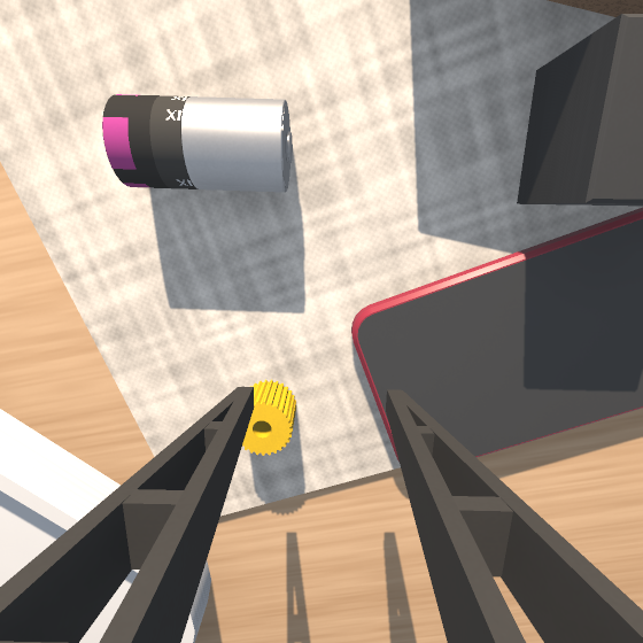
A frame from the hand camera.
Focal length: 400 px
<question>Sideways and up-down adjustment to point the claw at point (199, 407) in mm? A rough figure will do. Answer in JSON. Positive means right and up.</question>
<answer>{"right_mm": -50, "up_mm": -25}</answer>
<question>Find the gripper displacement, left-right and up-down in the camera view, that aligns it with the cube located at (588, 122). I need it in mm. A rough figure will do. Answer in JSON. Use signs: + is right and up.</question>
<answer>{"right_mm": 67, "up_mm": 74}</answer>
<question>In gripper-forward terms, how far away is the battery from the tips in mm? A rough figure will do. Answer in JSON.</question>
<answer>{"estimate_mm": 14}</answer>
